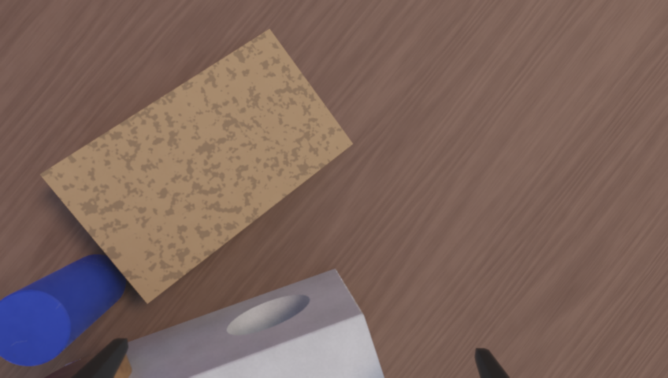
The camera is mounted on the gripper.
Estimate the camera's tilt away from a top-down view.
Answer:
approx. 8°
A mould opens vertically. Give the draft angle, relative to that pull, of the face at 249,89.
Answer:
approx. 76°
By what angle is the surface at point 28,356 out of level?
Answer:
approx. 0°
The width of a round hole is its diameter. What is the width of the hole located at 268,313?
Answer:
approx. 4.0 cm
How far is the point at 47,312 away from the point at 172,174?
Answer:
approx. 7.9 cm
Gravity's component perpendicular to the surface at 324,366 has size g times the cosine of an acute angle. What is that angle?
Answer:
approx. 0°
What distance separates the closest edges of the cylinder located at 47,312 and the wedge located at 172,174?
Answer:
approx. 0.9 cm
